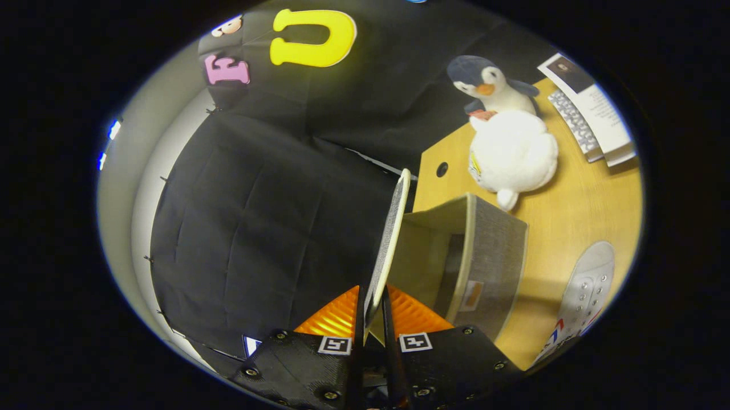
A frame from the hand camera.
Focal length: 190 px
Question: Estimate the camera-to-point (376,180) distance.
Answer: Its depth is about 101.7 cm.

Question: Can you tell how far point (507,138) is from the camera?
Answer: 20.1 cm.

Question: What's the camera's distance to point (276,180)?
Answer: It's 88.4 cm away.

